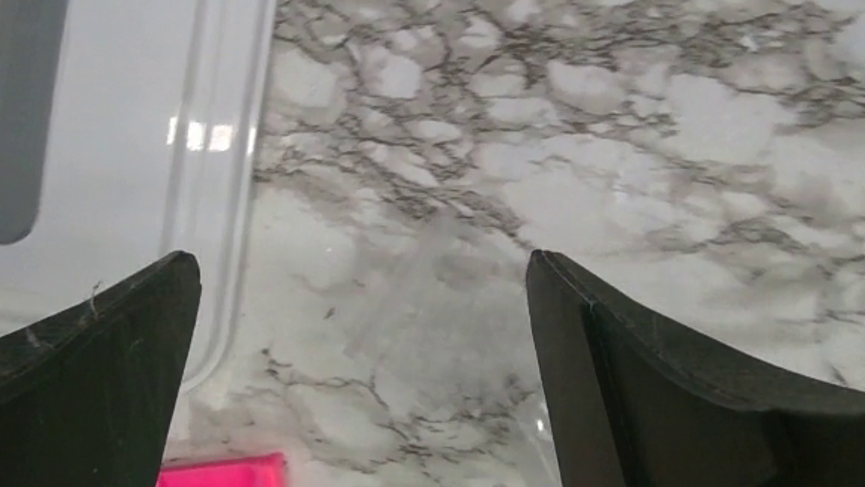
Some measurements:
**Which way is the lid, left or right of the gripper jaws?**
Left

